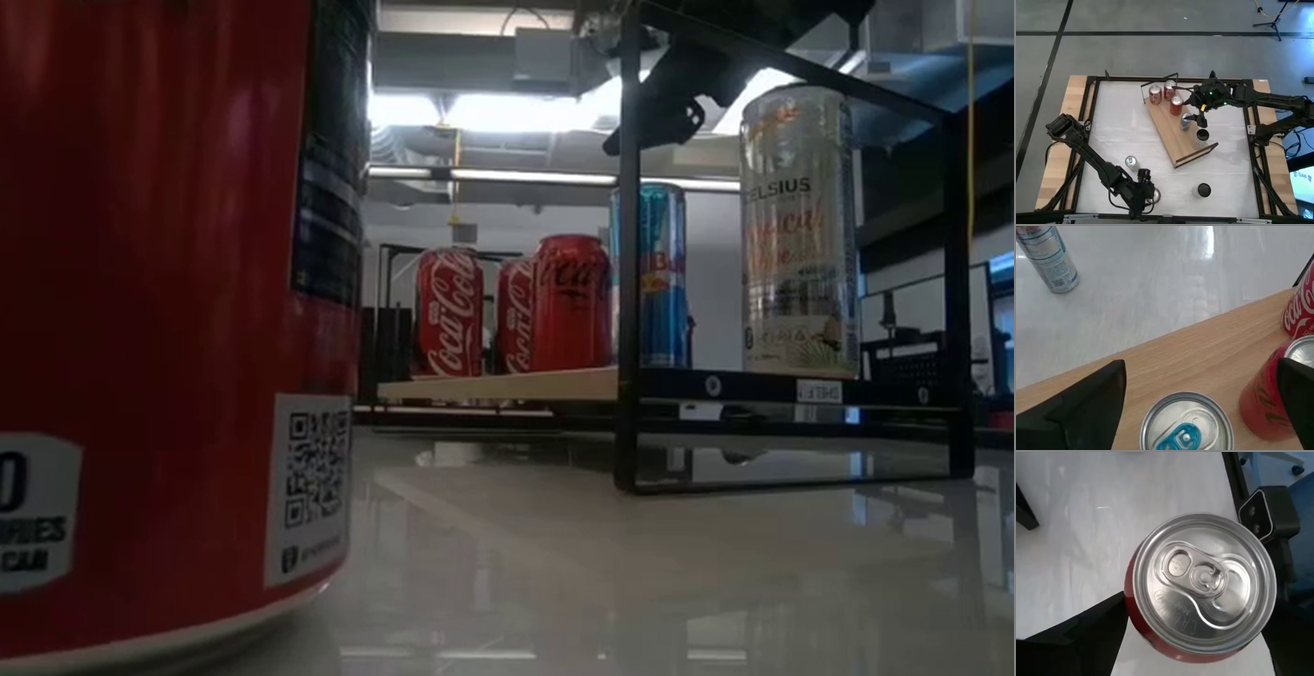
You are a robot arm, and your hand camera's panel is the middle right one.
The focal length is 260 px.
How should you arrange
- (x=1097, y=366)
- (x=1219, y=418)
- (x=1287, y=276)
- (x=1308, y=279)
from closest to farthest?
(x=1219, y=418)
(x=1308, y=279)
(x=1097, y=366)
(x=1287, y=276)

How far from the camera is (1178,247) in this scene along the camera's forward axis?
1.504 ft

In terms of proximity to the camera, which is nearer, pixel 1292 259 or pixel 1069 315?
pixel 1069 315

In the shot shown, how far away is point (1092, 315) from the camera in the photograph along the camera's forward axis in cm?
39.4

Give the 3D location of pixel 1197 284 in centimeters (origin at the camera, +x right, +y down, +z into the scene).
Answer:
(5.3, -8.6, 41.6)

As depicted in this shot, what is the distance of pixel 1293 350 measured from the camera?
0.177 m

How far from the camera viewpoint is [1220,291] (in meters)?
0.409

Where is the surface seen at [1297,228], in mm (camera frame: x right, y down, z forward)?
(251, -207, 472)

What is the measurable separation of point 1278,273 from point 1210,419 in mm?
359

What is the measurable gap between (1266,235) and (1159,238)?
20.0cm

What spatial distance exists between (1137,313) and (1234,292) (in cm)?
15.8

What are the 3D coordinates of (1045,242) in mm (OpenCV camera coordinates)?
(-153, -121, 331)

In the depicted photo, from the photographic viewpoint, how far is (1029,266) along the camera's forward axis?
0.446m

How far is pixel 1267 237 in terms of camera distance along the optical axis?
46.4 cm

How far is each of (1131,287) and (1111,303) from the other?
43mm

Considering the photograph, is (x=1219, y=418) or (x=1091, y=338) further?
(x=1091, y=338)

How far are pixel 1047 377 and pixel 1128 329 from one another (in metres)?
0.125

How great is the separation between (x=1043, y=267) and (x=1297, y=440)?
1.243 ft

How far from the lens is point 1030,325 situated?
1.279 ft

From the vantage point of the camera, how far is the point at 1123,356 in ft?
1.006

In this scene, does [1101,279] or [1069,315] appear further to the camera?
[1101,279]

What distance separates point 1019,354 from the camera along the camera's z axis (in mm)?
369

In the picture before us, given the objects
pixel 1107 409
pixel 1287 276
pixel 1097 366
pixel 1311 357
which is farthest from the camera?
pixel 1287 276
